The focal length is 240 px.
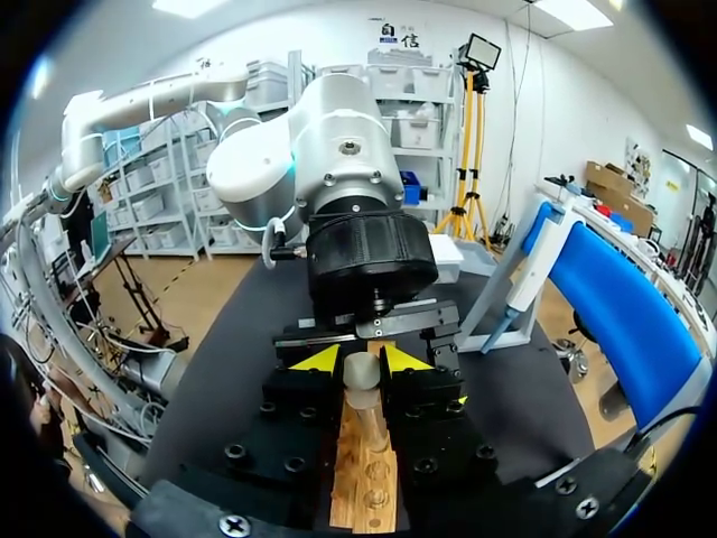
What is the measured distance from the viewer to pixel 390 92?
137.7cm

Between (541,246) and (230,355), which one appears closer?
(541,246)

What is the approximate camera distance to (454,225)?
1.712 metres

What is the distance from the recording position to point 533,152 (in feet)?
6.140

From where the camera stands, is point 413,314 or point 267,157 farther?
point 267,157

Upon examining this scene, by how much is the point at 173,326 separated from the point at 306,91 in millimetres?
1928

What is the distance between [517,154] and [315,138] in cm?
261.3

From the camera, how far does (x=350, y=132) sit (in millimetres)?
174

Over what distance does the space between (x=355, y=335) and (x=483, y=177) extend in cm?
246.9

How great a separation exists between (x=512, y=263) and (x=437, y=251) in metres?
0.263

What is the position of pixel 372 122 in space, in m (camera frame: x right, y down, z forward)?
(0.008, -0.128, 0.191)

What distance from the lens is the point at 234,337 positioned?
1.295ft

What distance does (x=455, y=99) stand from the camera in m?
1.304

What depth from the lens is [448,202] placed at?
1804 mm

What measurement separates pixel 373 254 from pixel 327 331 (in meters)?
0.084

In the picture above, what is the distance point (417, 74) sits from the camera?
49.64 inches

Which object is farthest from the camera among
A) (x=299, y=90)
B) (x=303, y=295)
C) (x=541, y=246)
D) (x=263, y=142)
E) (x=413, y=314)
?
(x=299, y=90)

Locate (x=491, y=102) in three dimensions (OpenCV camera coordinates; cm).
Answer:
(125.4, -156.6, 167.3)

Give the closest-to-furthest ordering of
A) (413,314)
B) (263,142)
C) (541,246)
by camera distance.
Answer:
(413,314) → (541,246) → (263,142)

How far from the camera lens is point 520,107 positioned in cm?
163.5

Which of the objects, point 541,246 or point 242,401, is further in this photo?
point 242,401

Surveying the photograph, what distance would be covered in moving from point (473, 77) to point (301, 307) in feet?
6.084

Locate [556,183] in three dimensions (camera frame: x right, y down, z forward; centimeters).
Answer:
(175.4, -71.8, 152.6)
